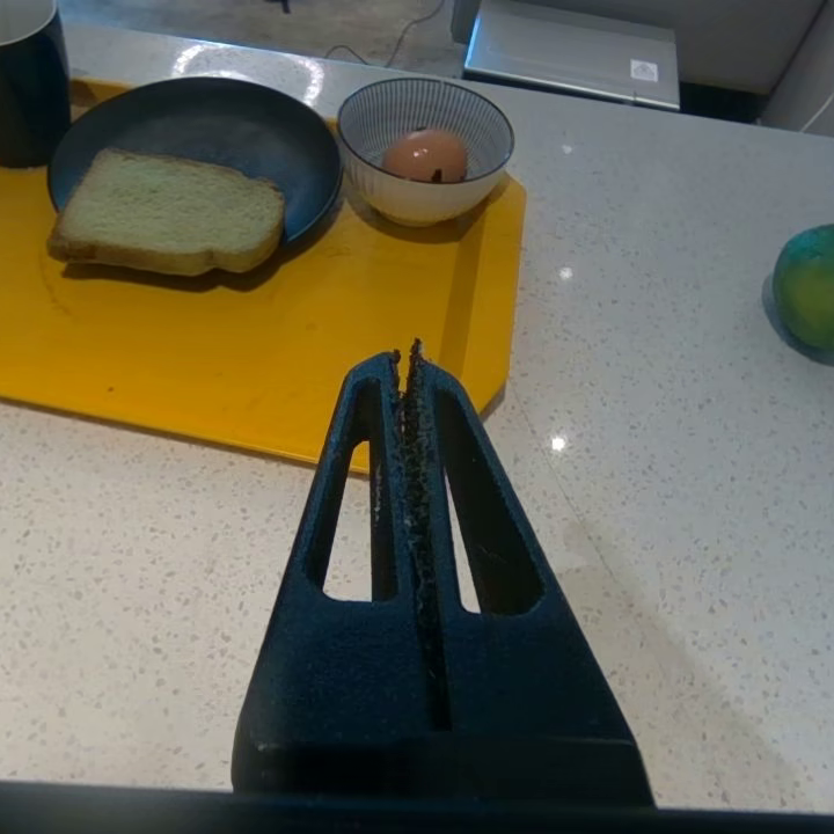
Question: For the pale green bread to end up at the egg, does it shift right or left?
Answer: right

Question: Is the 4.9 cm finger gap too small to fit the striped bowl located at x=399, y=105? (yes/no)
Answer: Yes.

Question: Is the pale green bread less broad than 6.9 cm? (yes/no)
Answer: No.

